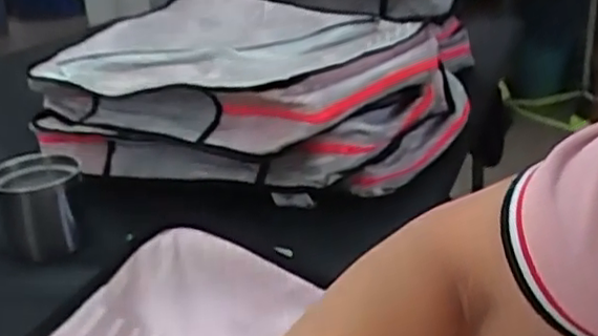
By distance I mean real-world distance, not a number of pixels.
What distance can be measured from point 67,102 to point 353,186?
18.09 inches

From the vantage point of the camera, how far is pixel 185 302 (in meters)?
0.559

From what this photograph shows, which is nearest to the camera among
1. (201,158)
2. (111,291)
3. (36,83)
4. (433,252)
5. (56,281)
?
(433,252)

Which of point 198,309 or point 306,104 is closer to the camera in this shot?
point 198,309

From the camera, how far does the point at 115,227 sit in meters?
0.825

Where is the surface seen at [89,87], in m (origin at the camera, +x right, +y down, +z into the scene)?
(-0.285, -0.109, 0.957)

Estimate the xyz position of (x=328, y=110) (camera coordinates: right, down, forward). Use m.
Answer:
(0.033, -0.063, 0.771)

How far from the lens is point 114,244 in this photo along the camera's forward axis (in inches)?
31.36

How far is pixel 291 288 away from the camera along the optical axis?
582 millimetres

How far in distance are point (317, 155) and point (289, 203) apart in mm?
83

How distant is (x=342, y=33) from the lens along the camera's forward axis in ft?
3.412

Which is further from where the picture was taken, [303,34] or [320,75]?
[303,34]

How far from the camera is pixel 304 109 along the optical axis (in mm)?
763

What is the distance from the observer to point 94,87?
0.954 meters

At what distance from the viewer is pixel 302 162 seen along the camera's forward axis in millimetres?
806

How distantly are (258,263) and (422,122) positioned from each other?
0.421 meters

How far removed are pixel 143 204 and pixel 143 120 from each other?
0.354 feet

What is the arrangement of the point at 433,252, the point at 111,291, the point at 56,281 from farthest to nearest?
1. the point at 56,281
2. the point at 111,291
3. the point at 433,252

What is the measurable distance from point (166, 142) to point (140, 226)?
0.366 feet

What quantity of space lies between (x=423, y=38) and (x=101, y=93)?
17.29 inches

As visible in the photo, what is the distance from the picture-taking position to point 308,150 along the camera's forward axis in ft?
2.603

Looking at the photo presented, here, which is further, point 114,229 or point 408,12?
point 408,12

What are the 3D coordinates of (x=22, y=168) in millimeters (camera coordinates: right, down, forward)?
(-322, 1, 819)
